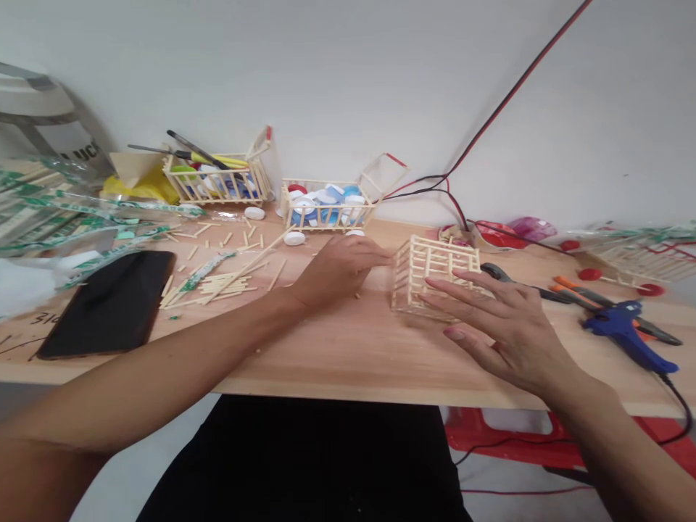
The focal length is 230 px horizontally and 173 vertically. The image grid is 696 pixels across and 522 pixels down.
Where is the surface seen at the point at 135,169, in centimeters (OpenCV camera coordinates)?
(-28.2, -16.0, 29.3)

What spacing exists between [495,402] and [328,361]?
0.644 feet

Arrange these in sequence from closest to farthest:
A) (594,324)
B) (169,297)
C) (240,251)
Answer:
(169,297) < (240,251) < (594,324)

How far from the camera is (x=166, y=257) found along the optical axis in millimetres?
301

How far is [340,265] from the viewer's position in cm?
24.6

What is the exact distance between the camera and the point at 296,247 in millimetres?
368

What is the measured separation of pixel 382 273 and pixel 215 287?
0.787 ft

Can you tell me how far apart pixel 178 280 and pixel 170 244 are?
0.082m

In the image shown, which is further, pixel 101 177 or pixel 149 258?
pixel 101 177

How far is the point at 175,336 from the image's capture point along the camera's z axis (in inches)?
7.68

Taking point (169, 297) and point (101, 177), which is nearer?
point (169, 297)

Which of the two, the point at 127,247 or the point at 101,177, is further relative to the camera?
the point at 101,177

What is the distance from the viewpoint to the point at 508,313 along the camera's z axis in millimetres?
212

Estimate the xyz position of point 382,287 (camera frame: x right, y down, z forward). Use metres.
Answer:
(0.051, 0.053, 0.347)

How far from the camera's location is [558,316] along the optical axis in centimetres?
39.2

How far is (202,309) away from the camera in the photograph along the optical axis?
26.6 centimetres

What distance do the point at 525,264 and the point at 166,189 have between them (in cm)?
67.5

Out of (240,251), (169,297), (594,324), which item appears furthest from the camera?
(594,324)

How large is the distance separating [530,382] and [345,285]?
19.3 cm

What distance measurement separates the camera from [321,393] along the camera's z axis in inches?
9.04

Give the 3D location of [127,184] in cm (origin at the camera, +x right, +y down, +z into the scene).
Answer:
(-29.7, -13.7, 29.7)

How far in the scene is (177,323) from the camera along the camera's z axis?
24.8 cm

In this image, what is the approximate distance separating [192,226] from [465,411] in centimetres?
107.0
